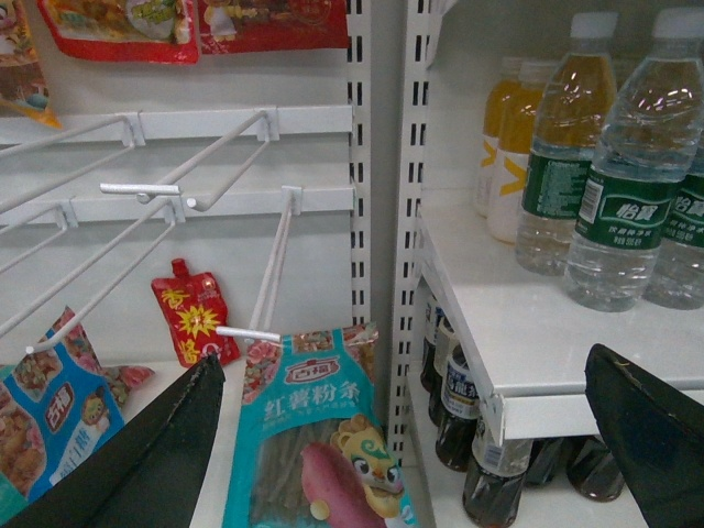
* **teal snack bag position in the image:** [331, 441]
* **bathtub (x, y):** No bathtub in this image.
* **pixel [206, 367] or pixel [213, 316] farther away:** pixel [213, 316]
